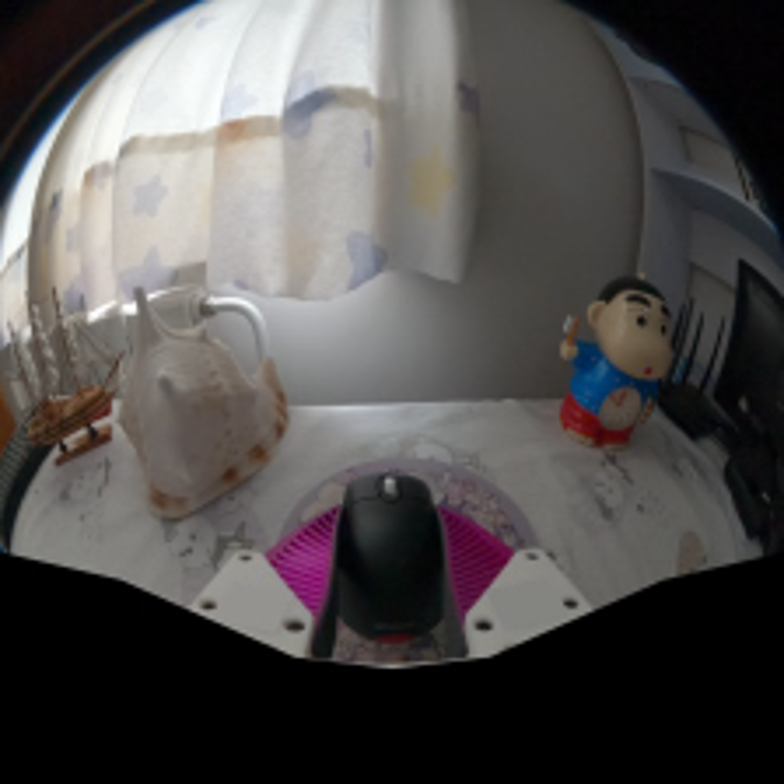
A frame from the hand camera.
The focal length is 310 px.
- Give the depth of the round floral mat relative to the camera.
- Around 11.1 inches.
